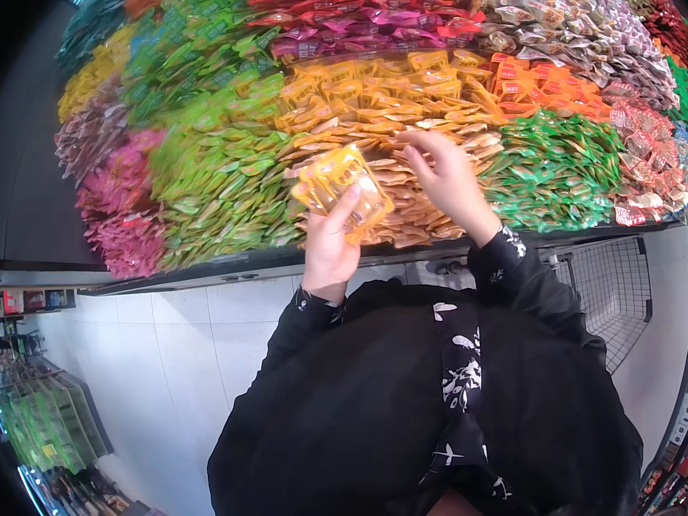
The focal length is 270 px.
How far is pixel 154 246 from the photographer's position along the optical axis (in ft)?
1.501

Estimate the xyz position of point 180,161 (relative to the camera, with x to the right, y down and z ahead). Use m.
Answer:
(-0.283, -0.166, 0.371)

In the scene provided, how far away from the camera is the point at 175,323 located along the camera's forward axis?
1515 millimetres

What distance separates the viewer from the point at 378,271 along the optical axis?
4.394 feet

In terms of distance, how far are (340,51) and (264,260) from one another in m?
0.532

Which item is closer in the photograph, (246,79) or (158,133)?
(246,79)

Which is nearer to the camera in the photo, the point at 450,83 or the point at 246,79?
the point at 450,83

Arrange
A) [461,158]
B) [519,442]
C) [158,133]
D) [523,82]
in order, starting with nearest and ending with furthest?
[519,442] < [461,158] < [523,82] < [158,133]

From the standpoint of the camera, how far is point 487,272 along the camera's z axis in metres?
0.292

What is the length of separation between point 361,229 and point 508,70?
13.62 inches

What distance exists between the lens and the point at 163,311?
1532 mm

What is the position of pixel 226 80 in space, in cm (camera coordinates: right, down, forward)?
(-18.8, -27.7, 31.5)

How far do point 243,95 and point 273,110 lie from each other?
2.56 inches

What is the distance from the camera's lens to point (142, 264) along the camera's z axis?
18.79 inches

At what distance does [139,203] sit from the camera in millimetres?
392

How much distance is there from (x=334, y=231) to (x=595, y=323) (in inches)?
48.09

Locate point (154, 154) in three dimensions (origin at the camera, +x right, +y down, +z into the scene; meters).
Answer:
(-0.357, -0.194, 0.373)

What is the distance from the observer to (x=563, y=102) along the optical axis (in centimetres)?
25.1

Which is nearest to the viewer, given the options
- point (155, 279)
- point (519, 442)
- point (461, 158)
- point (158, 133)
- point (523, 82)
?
point (519, 442)

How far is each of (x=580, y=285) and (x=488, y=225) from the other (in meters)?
0.983

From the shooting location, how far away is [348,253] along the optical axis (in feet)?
1.040

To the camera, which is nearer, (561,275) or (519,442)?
(519,442)

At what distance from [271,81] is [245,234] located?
0.252 m
